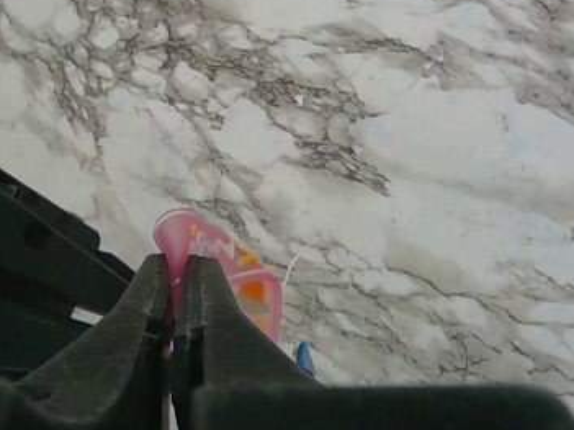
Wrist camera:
Which one is closer to the lens, pixel (82, 79) or pixel (471, 264), in this image?
Pixel (471, 264) is nearer the lens.
Distance of pixel (409, 90) from the lens? Report lengths in cm. Round it.
It's about 43 cm away.
Is pixel (527, 82) more distant from the camera than 100 cm?
No.
Depth reading at pixel (264, 146)? Report lengths in cm. Round it.
43 cm, roughly.
How far away from the viewer does pixel (98, 121) sit? Report lengths in cm. Round it.
It's 46 cm away.
Distance between pixel (409, 90) and pixel (98, 121) please
Report lengths in cm. Round it.
My estimate is 22 cm.
